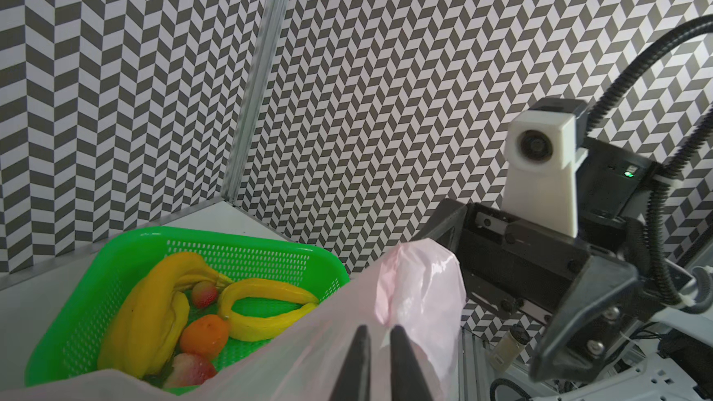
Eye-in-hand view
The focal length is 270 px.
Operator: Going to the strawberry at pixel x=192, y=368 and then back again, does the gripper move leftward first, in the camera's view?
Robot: yes
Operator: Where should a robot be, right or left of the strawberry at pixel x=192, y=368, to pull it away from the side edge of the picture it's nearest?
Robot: right
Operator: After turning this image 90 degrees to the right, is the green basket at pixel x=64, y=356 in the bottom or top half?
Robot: top
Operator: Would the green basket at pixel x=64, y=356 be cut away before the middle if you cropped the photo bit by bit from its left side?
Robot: yes
